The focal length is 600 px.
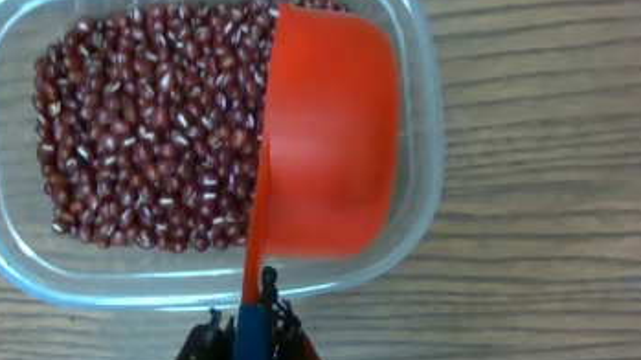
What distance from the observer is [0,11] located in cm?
17.8

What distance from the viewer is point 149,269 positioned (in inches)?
10.49

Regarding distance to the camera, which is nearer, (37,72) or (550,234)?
(37,72)

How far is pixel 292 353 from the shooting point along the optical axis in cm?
8.2

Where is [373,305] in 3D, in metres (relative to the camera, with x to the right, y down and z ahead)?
(0.023, 0.056, 0.274)

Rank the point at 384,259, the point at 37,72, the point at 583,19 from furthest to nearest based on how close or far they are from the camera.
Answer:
the point at 583,19 → the point at 37,72 → the point at 384,259

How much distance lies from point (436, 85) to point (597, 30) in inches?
4.41

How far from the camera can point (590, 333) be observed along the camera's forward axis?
10.94 inches

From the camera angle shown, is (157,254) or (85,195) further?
(157,254)

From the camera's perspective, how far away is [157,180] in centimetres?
21.5

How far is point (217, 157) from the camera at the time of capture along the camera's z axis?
0.703 feet

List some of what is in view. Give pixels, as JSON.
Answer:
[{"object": "orange-red scoop", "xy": [326, 153]}]

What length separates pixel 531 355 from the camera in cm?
27.9

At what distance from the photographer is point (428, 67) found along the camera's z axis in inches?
7.27

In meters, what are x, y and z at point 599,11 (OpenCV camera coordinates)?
(0.116, -0.071, 0.256)

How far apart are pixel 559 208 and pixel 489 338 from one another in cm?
6.5

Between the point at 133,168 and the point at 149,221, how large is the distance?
0.021 metres
